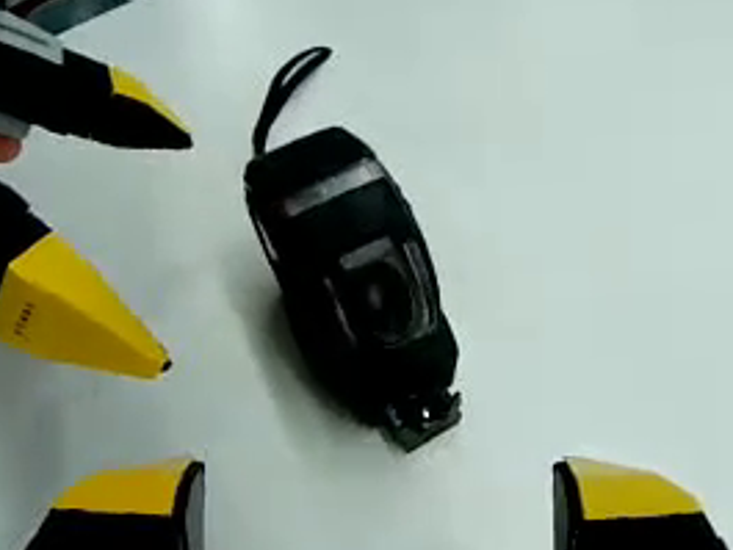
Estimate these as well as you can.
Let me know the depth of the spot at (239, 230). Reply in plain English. The scene depth at the spot at (239, 230) is 283 mm.
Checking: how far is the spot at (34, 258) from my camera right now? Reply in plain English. In this image, the depth of the spot at (34, 258) is roughly 132 mm.
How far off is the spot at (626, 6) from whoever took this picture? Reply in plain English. The photo places the spot at (626, 6) at a depth of 374 mm.
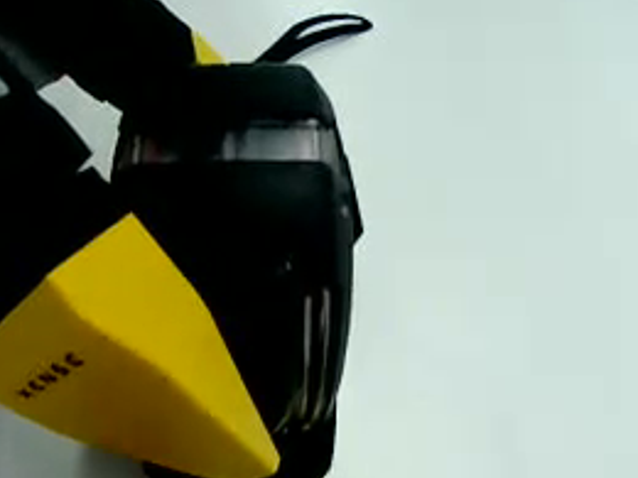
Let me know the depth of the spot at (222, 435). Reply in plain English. The scene depth at the spot at (222, 435) is 68 mm.
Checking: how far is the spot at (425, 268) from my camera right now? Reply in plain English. In this image, the depth of the spot at (425, 268) is roughly 181 mm.
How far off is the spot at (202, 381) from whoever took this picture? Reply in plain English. The photo places the spot at (202, 381) at a depth of 65 mm.
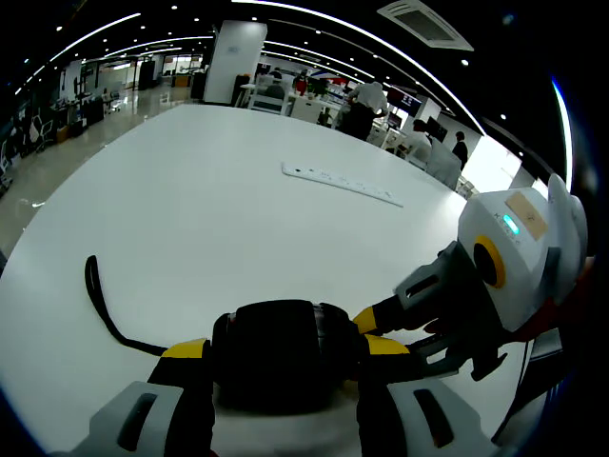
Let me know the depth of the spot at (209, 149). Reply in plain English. The scene depth at the spot at (209, 149) is 355 mm.
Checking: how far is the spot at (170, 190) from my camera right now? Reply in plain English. In this image, the depth of the spot at (170, 190) is roughly 240 mm.
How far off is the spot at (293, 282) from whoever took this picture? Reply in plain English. The photo places the spot at (293, 282) at a depth of 200 mm.
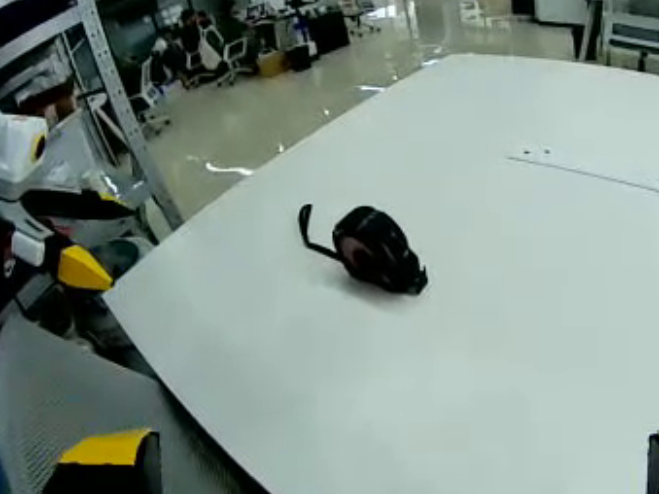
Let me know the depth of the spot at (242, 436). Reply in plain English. The scene depth at the spot at (242, 436) is 361 mm.
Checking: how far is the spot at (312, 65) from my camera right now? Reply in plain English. In this image, the depth of the spot at (312, 65) is roughly 5027 mm.
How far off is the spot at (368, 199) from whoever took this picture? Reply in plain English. The photo places the spot at (368, 199) at a depth of 614 mm.
